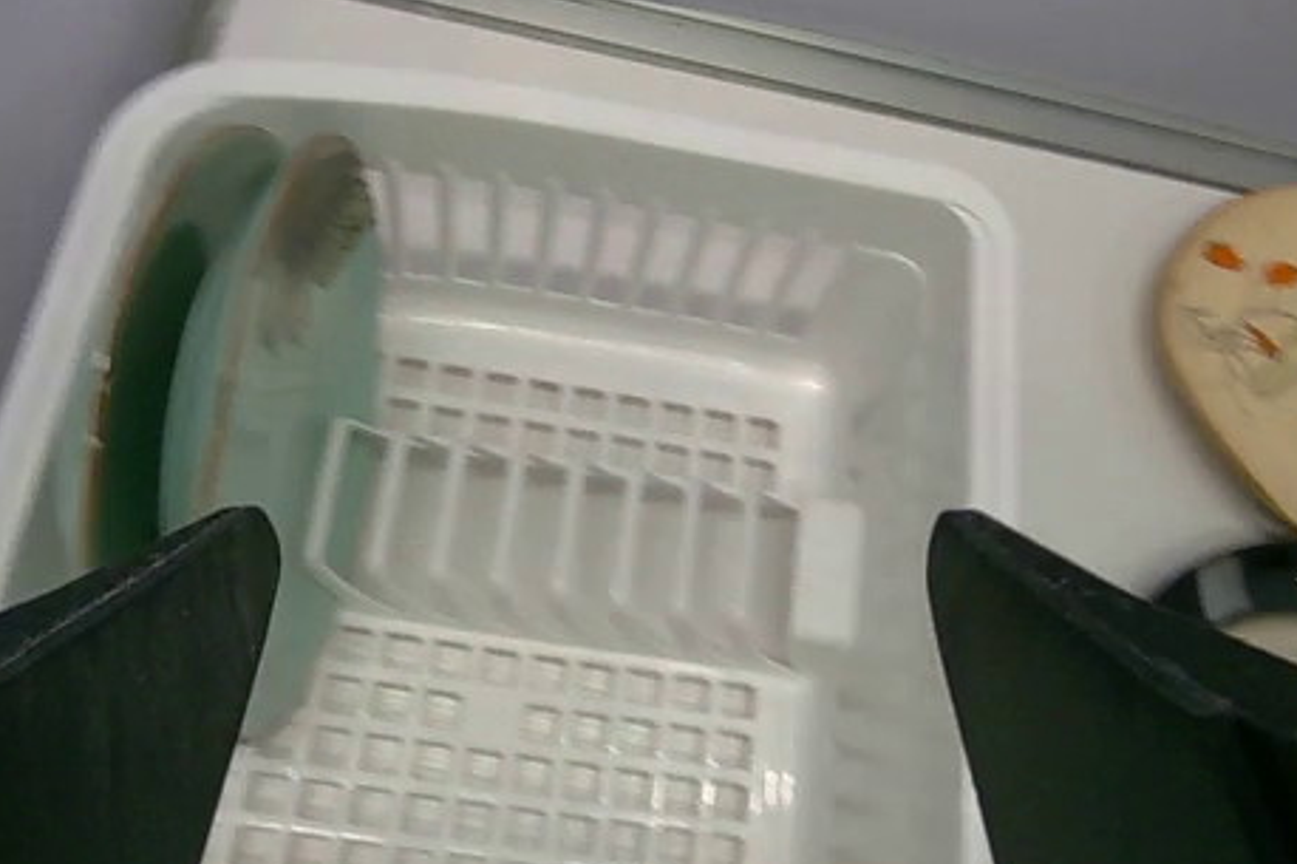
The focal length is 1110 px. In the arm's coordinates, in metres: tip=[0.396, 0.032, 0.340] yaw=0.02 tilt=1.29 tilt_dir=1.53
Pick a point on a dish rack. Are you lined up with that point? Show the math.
Dish rack: at (607, 794)
Going straight down, the gripper lands at: (479, 754)
Gap right in the picture ≈ 0.051 m
Gap up in the picture ≈ -0.015 m
Picture right, in the arm's axes = (cos(yaw), sin(yaw)) = (cos(0.02), sin(0.02)) = (1.000, 0.020)
Picture up, in the arm's axes = (-sin(yaw), cos(yaw)) = (-0.020, 1.000)
Move = gap right * picture right + gap up * picture up = 0.051 * (1.000, 0.020) + (-0.015) * (-0.020, 1.000) = (0.051, -0.014) m
New position = tip + move = (0.396, 0.032) + (0.051, -0.014) = (0.447, 0.018) m
Distance to move = sqrt(0.051^2 + (-0.014)^2) = 0.053 m
Lined up (within 0.02 m)? 0.053 >= 0.02, so no
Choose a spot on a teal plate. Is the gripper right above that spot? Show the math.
Teal plate: at (109, 440)
Going straight down, the gripper lands at: (479, 754)
Gap right in the picture ≈ -0.111 m
Gap up in the picture ≈ 0.062 m
Picture right, in the arm's axes = (cos(yaw), sin(yaw)) = (cos(0.02), sin(0.02)) = (1.000, 0.020)
Picture up, in the arm's axes = (-sin(yaw), cos(yaw)) = (-0.020, 1.000)
Move = gap right * picture right + gap up * picture up = -0.111 * (1.000, 0.020) + 0.062 * (-0.020, 1.000) = (-0.112, 0.060) m
New position = tip + move = (0.396, 0.032) + (-0.112, 0.060) = (0.284, 0.092) m
Distance to move = sqrt((-0.112)^2 + 0.060^2) = 0.127 m
Lined up (within 0.02 m)? 0.127 >= 0.02, so no
